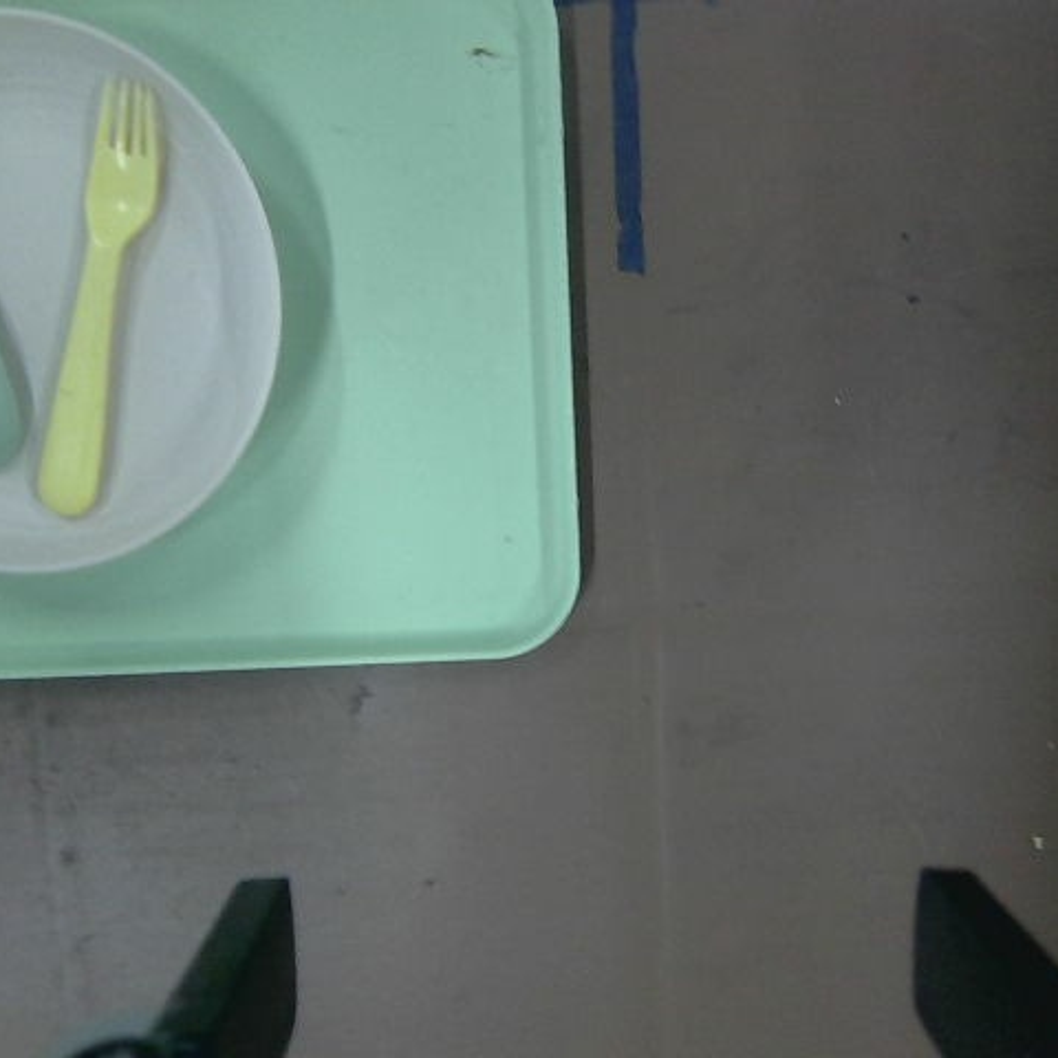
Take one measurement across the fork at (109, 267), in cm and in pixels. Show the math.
Real span ~ 16.2 cm
Edge pixels: (68, 517), (140, 84)
Span in the image = sqrt((140 - 68)**2 + (517 - 84)**2) = 439 px
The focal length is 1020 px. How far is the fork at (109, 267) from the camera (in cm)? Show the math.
Depth = focal length * real span / span in the image = 1020 * 16.2 / 439 = 37.6 cm
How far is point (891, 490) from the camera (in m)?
0.404
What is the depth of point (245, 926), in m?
0.130
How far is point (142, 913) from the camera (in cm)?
42.4
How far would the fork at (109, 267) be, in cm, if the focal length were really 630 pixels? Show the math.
Depth = focal length * real span / span in the image = 630 * 16.2 / 439 = 23.2 cm
